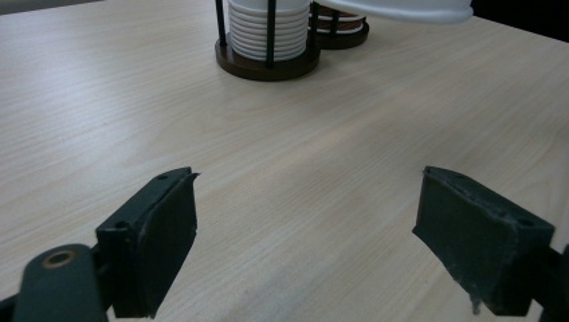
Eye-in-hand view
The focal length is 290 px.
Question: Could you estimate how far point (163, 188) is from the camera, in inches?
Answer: 3.2 in

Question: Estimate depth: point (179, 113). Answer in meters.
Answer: 0.228 m

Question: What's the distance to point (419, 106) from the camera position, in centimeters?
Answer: 25.4 cm

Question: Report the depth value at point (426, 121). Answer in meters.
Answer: 0.240 m

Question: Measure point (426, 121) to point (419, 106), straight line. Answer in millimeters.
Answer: 21 mm

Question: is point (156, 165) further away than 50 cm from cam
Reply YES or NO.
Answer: NO

